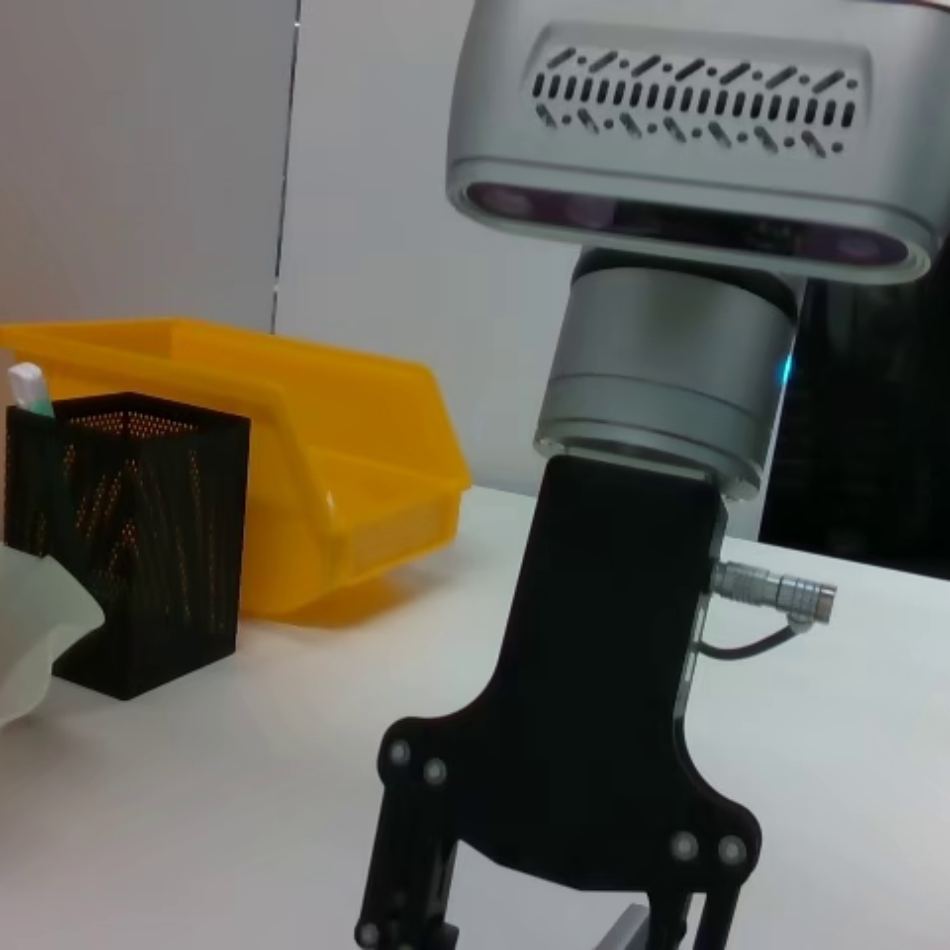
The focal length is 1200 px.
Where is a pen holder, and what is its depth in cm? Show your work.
Pixel: (123, 485)
Opposite edges: (7, 543), (243, 549)
Size in pixels = √((243 − 7)² + (549 − 543)²) = 236 px
True size ≈ 9.6 cm
Depth = focal length × true size ÷ size in pixels = 1200 × 9.6 ÷ 236 = 48.8 cm
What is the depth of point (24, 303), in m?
0.699
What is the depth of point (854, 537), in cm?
198.0
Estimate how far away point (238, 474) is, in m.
0.526
